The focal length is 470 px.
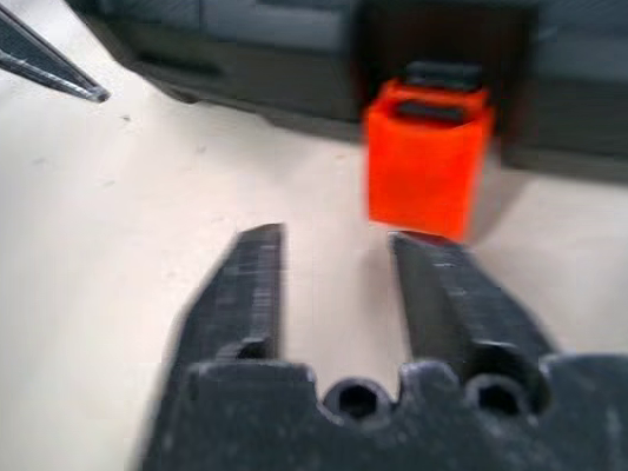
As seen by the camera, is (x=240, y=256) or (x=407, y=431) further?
(x=240, y=256)

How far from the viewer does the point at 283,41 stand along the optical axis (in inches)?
4.36

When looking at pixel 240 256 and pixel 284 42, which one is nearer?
pixel 240 256

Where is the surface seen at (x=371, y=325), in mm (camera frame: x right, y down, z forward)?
(16, 25, 132)

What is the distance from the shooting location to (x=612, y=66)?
9.4cm

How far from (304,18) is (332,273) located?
71mm

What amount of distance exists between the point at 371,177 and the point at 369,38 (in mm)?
35

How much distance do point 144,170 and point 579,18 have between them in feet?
0.467

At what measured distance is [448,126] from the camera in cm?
11.3

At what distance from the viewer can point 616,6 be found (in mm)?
91

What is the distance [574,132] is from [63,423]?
0.558 ft

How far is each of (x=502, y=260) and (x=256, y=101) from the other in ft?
0.284

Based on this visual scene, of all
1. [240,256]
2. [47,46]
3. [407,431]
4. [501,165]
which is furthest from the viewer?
[501,165]

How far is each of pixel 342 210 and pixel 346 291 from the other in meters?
0.026

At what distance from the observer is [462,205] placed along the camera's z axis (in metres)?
0.121

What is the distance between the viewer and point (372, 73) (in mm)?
120

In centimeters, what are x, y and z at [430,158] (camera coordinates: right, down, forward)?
(2.9, -1.9, 11.5)

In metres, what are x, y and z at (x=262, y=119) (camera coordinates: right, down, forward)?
(-0.018, -0.042, 0.166)

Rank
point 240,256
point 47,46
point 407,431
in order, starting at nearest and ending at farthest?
point 407,431 < point 240,256 < point 47,46

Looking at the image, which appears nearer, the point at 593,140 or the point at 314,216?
the point at 593,140

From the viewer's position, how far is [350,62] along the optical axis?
11.1 cm

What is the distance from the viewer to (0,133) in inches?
7.82

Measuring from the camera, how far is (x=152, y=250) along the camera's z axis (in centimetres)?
15.9
